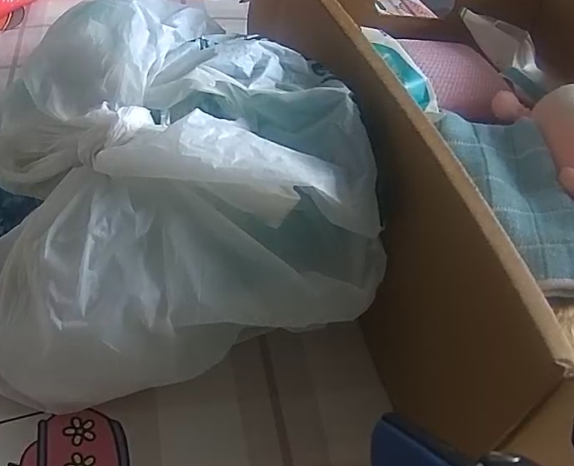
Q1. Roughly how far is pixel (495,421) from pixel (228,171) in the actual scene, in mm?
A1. They're about 138 mm apart.

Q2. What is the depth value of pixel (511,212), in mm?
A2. 364 mm or so.

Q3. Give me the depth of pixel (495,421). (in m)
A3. It's about 0.212 m away.

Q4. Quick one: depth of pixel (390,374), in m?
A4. It's roughly 0.290 m from the lens.

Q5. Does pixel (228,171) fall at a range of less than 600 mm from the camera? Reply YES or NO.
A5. YES

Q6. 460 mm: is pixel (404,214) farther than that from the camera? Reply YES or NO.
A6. NO

